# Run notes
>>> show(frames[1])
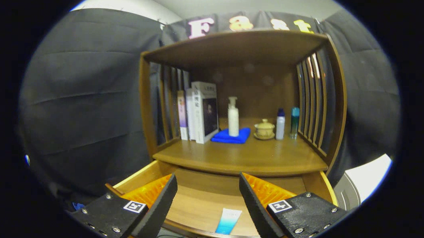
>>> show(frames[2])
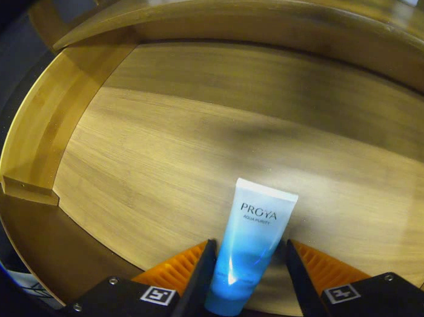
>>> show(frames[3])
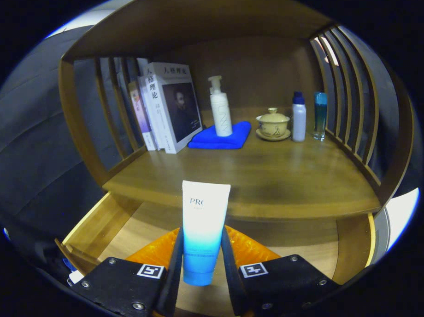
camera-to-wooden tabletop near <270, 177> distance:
22.6 centimeters
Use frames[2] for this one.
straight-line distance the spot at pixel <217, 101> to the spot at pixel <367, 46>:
17.3 centimeters
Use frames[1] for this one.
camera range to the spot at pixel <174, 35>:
103.1 centimeters
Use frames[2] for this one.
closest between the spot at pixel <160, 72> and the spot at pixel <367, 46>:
the spot at pixel <367, 46>
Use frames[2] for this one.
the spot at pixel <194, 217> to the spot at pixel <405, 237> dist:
19.5 centimeters
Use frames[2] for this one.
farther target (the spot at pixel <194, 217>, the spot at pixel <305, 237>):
the spot at pixel <194, 217>
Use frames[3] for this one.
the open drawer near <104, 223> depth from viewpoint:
24.0 centimeters
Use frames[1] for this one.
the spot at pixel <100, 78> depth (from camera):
62.6 centimeters
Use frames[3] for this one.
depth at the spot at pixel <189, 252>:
10.9 centimeters
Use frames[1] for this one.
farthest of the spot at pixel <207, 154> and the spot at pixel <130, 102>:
the spot at pixel <130, 102>
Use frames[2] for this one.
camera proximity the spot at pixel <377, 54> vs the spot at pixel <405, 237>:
the spot at pixel <405, 237>
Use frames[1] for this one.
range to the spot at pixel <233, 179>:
40.3 centimeters
